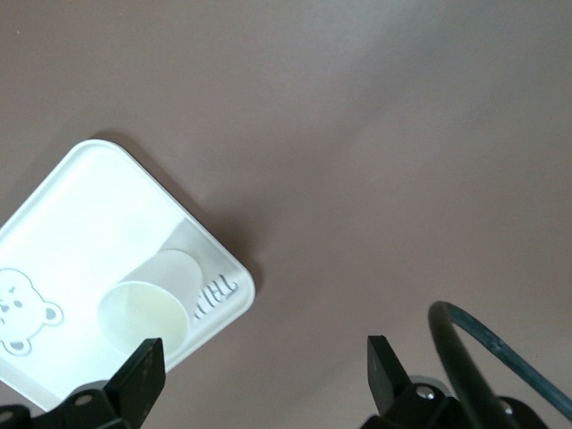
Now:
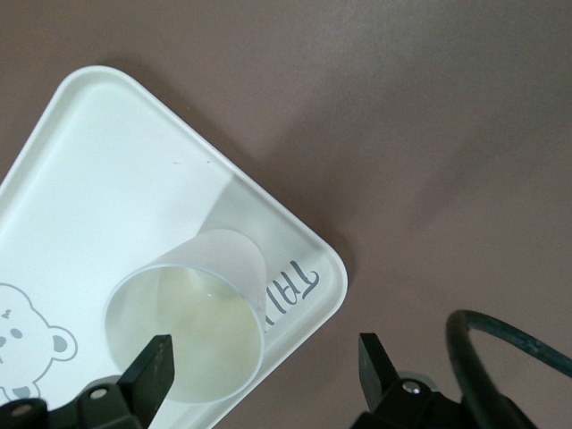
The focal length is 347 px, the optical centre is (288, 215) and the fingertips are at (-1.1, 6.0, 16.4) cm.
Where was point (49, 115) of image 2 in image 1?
[59, 169]
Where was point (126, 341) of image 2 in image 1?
[108, 324]
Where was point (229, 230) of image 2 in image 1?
[179, 251]
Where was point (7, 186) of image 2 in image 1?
[22, 211]
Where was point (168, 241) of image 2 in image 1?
[137, 255]
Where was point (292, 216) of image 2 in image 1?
[222, 248]
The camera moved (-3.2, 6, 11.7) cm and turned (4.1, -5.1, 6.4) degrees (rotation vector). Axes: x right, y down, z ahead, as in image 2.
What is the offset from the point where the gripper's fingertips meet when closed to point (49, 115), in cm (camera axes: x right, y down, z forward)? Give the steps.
Same point in image 1: (59, 169)
Lens distortion: small
Corrected for the turn = (59, 169) rotated by (-4.1, 5.1, -6.4) degrees = (100, 218)
Shift in y = 218 - 115 = 103 px
Pixels from centre = 218 - 215 = 3 px
Depth = (focal length * move down - pixels from centre * move ahead) / shift = (347 * 6 - 3 * 11.7) / 103 = (2082 - 35.1) / 103 = 2046.9 / 103 = 19.9 cm
Right of the camera ~ -13.9 cm
Down from the camera ~ -5.8 cm
Offset = (right, down, depth) - fingertips = (-13.9, -5.8, 19.9) - (-1.1, 6.0, 16.4) = (-12.8, -11.8, 3.5) cm
Would closing now pinch that exact spot? no
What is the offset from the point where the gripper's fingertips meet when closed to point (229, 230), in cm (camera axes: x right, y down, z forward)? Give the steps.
Same point in image 1: (179, 251)
Lens distortion: small
Corrected for the turn = (179, 251) rotated by (-4.1, 5.1, -6.4) degrees = (217, 285)
Shift in y = 285 - 230 = 55 px
Pixels from centre = 285 - 215 = 70 px
Depth = (focal length * move down - pixels from centre * move ahead) / shift = (347 * 6 - 70 * 11.7) / 55 = (2082 - 819) / 55 = 1263 / 55 = 23.0 cm
Right of the camera = (x - centre x) * depth / focal length = (229 - 288) * 23.0 / 347 = -3.9 cm
Down from the camera = (y - centre y) * depth / focal length = (230 - 215) * 23.0 / 347 = 1.0 cm
Offset = (right, down, depth) - fingertips = (-3.9, 1.0, 23.0) - (-1.1, 6.0, 16.4) = (-2.8, -5.0, 6.6) cm
Would closing now pinch that exact spot? no
